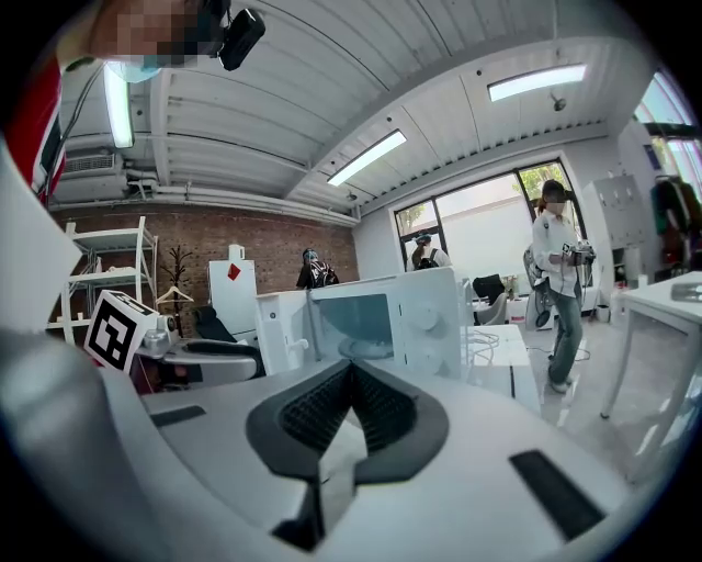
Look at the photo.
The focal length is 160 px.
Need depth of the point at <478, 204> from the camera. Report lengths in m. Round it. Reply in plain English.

The estimated depth of the point at <478, 204> from the camera is 2.4 meters.

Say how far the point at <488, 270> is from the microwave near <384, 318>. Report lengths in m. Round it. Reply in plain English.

The estimated distance from the microwave near <384, 318> to the point at <488, 270> is 3.0 meters.

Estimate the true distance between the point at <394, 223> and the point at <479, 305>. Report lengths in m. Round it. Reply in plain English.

The straight-line distance between the point at <394, 223> and the point at <479, 305> is 2.2 meters.

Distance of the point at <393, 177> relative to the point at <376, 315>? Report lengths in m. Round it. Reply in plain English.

distance from the point at <376, 315> to the point at <393, 177> is roughly 3.1 meters

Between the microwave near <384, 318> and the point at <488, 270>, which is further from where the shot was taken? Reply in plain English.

Checking the point at <488, 270> against the microwave near <384, 318>, the farther from the camera turns out to be the point at <488, 270>.

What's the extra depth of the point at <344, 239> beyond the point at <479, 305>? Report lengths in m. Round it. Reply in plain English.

The distance from the camera to the point at <344, 239> exceeds that to the point at <479, 305> by 1.6 meters.

